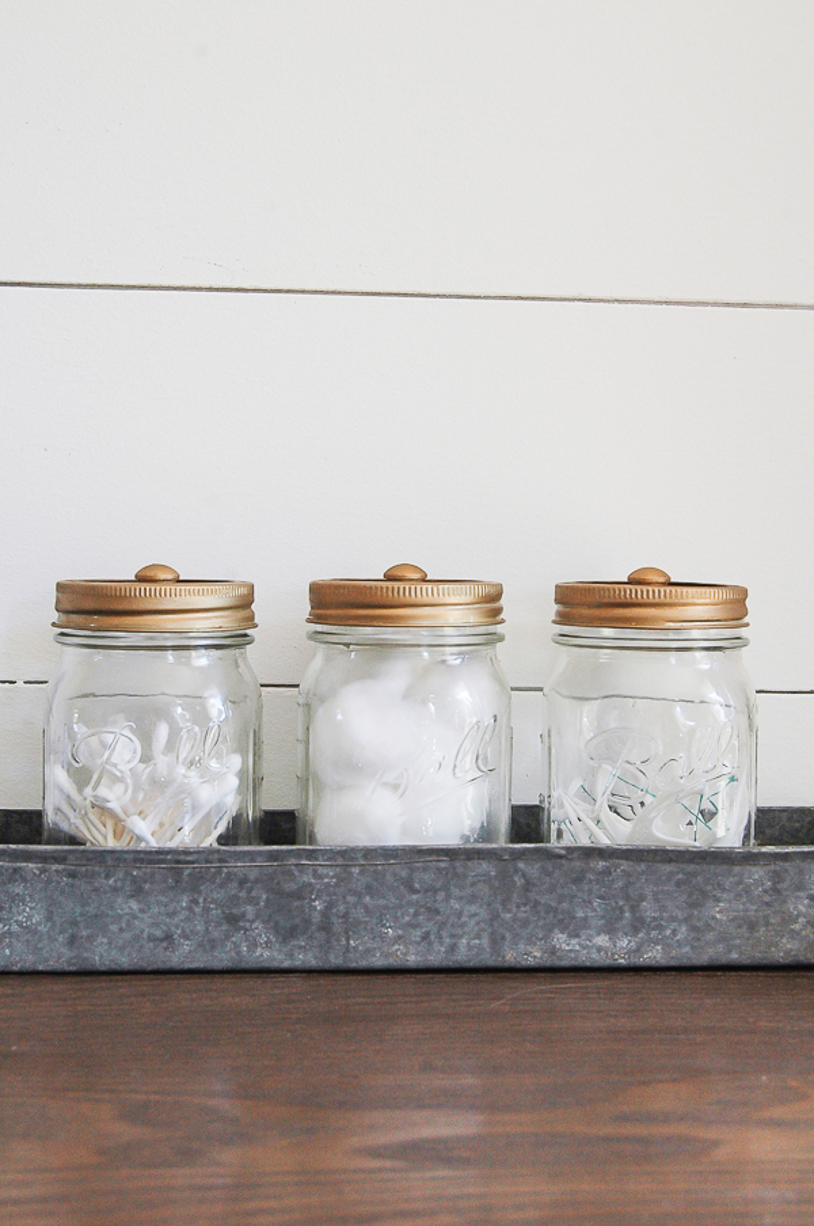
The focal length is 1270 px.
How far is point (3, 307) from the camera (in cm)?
52.8
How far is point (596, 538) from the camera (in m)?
0.545
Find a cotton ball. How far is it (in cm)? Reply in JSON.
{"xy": [364, 733], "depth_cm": 45.9}
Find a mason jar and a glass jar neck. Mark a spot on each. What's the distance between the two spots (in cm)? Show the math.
Mason jar: at (153, 714), depth ≈ 47.3 cm
Glass jar neck: at (152, 640), depth ≈ 46.7 cm
Offset across the image ≈ 2.8 cm
Depth offset = 47.3 − 46.7 = 0.6 cm
Straight-line distance = √(offset across the image² + depth offset²) = √(2.8² + 0.6²) = 2.9 cm
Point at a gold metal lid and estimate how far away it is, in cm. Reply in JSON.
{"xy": [153, 604], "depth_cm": 45.0}
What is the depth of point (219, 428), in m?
0.532
